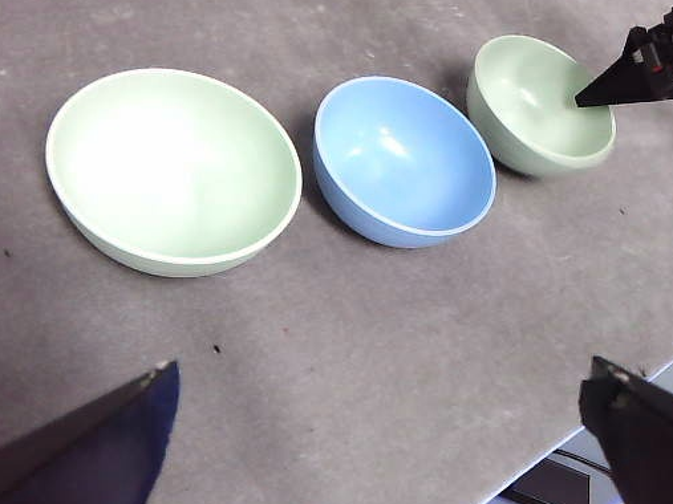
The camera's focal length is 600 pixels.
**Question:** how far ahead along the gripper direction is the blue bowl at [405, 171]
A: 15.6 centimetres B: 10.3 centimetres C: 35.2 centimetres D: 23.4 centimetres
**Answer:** C

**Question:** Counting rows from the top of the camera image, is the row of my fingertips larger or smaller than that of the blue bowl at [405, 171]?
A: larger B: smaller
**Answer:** A

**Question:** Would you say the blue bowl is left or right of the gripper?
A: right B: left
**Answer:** A

